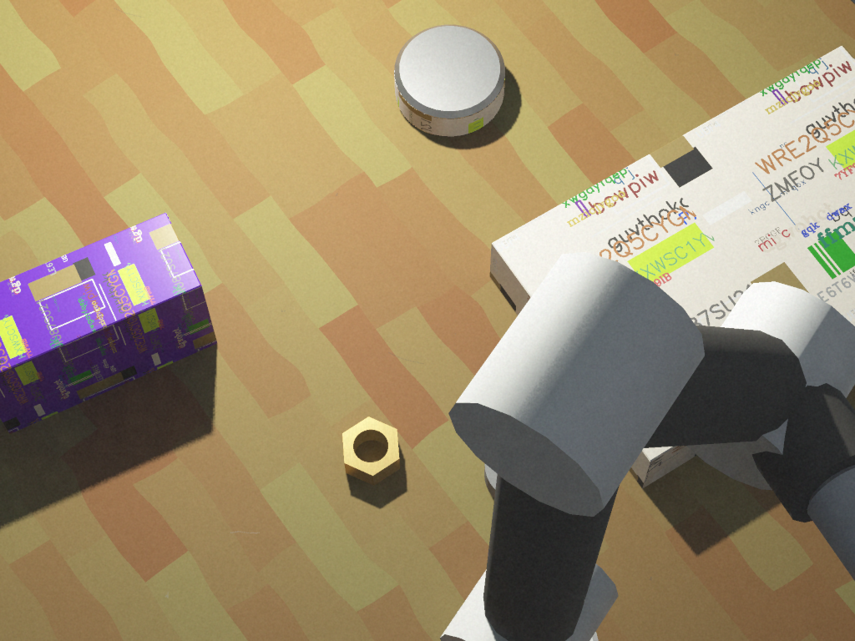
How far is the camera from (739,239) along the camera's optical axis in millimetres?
1290

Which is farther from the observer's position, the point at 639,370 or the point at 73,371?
the point at 73,371

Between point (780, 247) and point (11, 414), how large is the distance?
556 mm

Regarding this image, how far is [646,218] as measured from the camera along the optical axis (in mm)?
1298

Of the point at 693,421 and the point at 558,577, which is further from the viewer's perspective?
the point at 558,577

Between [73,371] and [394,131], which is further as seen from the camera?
[394,131]

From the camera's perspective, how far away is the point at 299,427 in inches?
50.78

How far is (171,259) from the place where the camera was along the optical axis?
1240 mm

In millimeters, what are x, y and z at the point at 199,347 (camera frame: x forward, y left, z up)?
(1310, 166, -20)

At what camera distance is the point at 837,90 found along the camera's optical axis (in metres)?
1.34

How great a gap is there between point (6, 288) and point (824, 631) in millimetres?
603

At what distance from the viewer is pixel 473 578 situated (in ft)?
4.07

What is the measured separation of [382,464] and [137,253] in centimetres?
22.4

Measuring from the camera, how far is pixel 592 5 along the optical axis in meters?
1.44

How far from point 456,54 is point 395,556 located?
15.46 inches

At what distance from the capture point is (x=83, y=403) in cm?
129.9

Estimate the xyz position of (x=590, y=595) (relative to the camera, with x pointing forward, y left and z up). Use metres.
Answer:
(1.085, -0.098, -0.165)
